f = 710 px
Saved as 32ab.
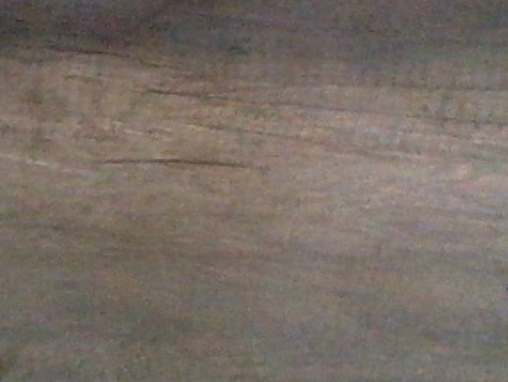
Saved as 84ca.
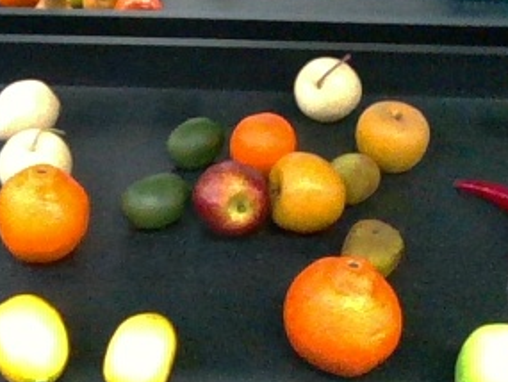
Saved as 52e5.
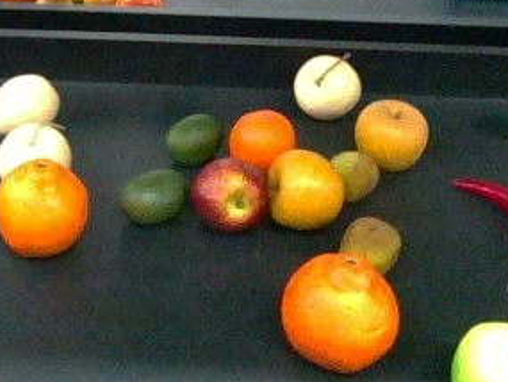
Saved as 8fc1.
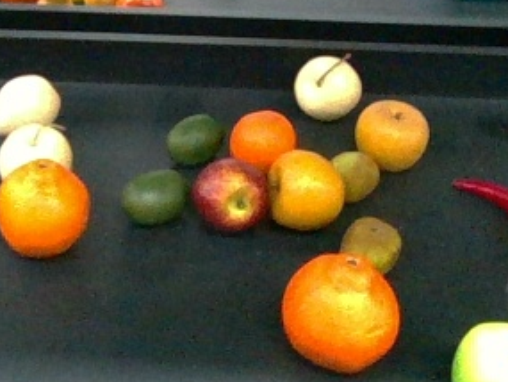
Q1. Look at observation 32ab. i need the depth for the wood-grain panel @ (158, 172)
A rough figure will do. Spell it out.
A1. thirty-two centimetres

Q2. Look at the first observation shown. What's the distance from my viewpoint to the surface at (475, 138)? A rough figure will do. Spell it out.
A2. thirty-two centimetres

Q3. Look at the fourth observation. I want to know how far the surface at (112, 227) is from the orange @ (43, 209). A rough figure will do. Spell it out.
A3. eleven centimetres

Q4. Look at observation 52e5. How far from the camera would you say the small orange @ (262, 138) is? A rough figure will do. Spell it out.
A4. eighty-two centimetres

